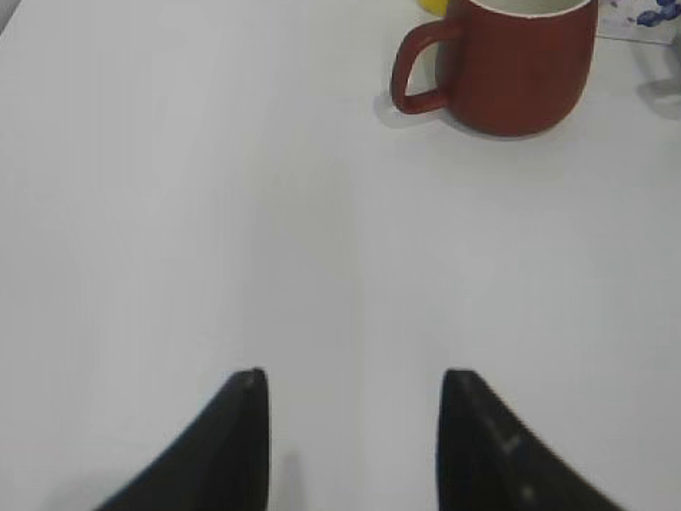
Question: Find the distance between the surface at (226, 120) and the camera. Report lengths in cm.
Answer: 43.8cm

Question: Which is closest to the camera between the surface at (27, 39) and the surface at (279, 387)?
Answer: the surface at (279, 387)

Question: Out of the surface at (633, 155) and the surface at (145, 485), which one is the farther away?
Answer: the surface at (633, 155)

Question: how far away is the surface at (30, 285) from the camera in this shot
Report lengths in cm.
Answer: 35.9cm

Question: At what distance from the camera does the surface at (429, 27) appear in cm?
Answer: 38.9cm

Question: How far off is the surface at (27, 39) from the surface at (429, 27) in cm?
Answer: 29.8cm

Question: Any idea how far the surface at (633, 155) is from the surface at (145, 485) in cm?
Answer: 38.8cm

